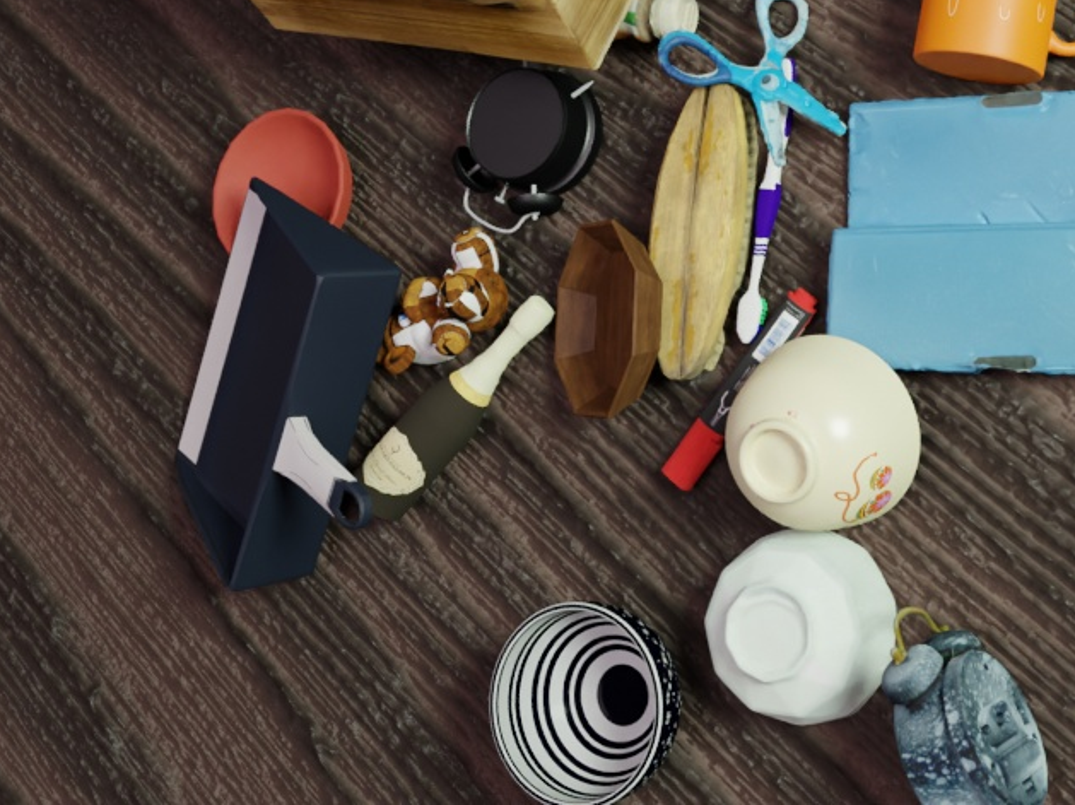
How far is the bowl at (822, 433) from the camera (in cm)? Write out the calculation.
Opposite edges: (724, 432), (920, 432)
Actual size parallel to the image plane ≈ 11.5 cm
Size in pixels = 920 − 724 = 196 px
Focal length ≈ 1570 px
Distance = focal length × actual size / size in pixels = 1570 × 11.5 / 196 = 92.1 cm
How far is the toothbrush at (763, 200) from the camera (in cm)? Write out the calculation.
Opposite edges: (788, 57), (747, 343)
Actual size parallel to the image plane ≈ 18.5 cm
Size in pixels = √((788 − 747)² + (343 − 57)²) = 289 px
Distance = focal length × actual size / size in pixels = 1570 × 18.5 / 289 = 100.5 cm
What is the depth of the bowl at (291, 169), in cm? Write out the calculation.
Opposite edges: (312, 114), (226, 251)
Actual size parallel to the image plane ≈ 12.0 cm
Size in pixels = √((312 − 226)² + (251 − 114)²) = 162 px
Distance = focal length × actual size / size in pixels = 1570 × 12.0 / 162 = 116.3 cm
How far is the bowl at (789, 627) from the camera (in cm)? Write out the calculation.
Opposite edges: (800, 531), (800, 725)
Actual size parallel to the image plane ≈ 11.5 cm
Size in pixels = 725 − 531 = 194 px
Distance = focal length × actual size / size in pixels = 1570 × 11.5 / 194 = 93.1 cm
